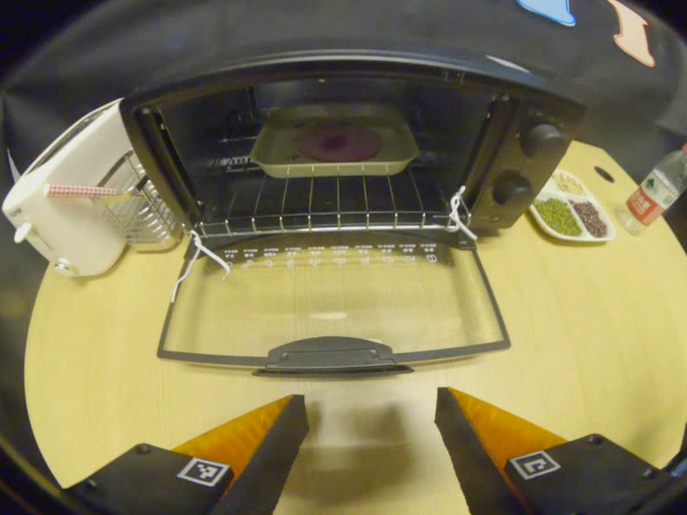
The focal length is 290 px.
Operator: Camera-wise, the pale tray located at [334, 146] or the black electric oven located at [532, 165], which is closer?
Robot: The black electric oven
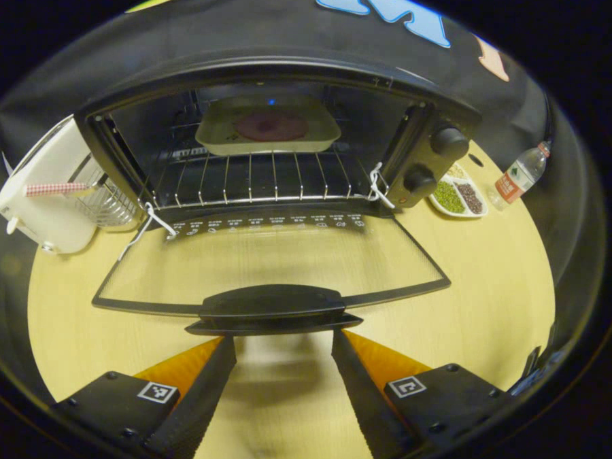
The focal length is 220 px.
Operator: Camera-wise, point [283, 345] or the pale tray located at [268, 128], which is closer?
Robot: Point [283, 345]
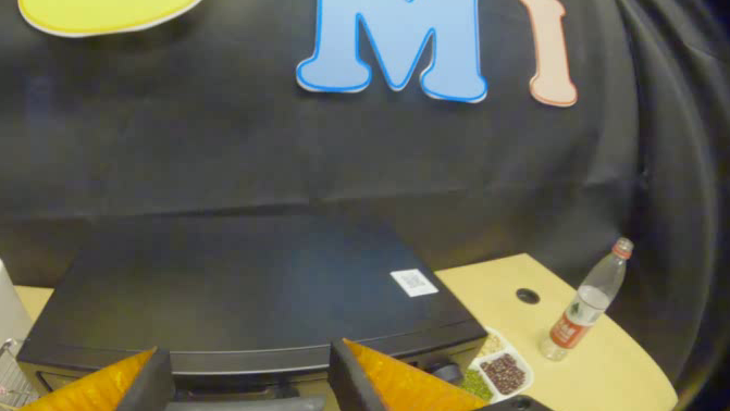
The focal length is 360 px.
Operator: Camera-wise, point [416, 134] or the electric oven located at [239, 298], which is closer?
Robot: The electric oven located at [239, 298]
